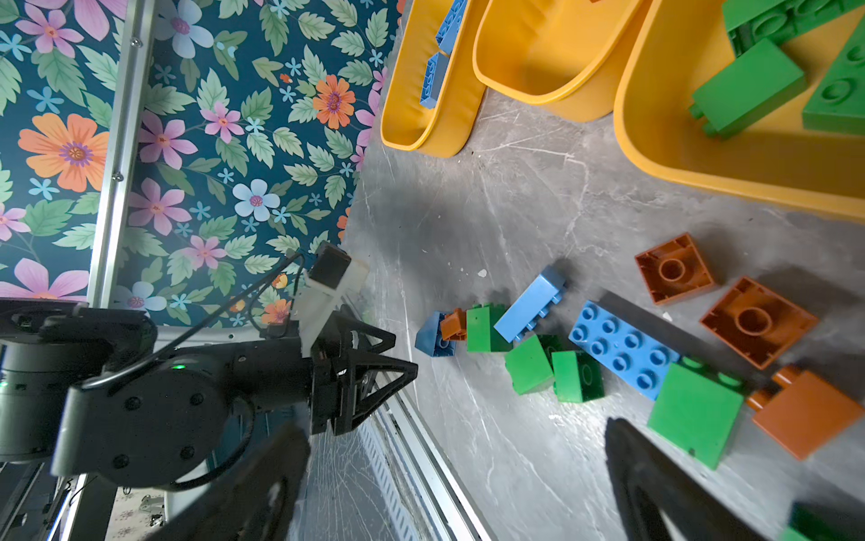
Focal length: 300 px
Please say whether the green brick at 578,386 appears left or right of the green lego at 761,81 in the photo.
left

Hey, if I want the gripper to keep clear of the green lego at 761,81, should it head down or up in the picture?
down

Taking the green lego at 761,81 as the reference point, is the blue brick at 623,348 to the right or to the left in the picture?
left

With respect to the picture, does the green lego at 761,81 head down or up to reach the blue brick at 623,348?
down

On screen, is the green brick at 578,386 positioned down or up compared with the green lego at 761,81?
down

